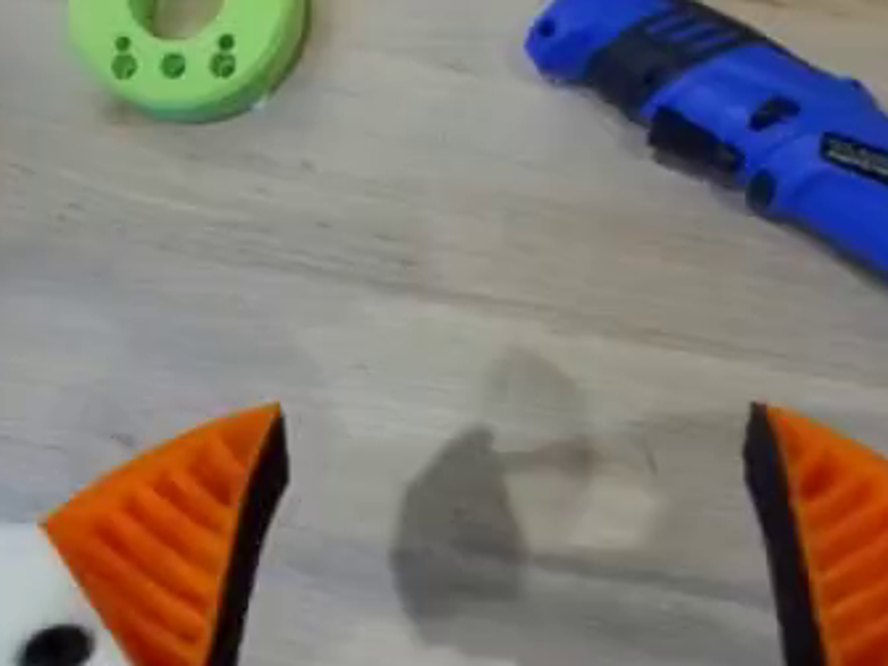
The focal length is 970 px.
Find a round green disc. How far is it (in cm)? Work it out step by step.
Pixel: (202, 75)
Edges: (72, 26), (302, 26)
Apparent size = 302 − 72 = 230 px
Actual size ≈ 8.7 cm
Distance from the camera = focal length × actual size / apparent size = 970 × 8.7 / 230 = 36.7 cm
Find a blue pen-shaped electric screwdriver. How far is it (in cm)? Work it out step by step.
Pixel: (783, 128)
Edges: (801, 225), (870, 94)
Apparent size = √((870 − 801)² + (225 − 94)²) = 148 px
Actual size ≈ 4.9 cm
Distance from the camera = focal length × actual size / apparent size = 970 × 4.9 / 148 = 32.1 cm
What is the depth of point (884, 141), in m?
0.317
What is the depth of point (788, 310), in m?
0.362
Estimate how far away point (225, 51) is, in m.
0.362
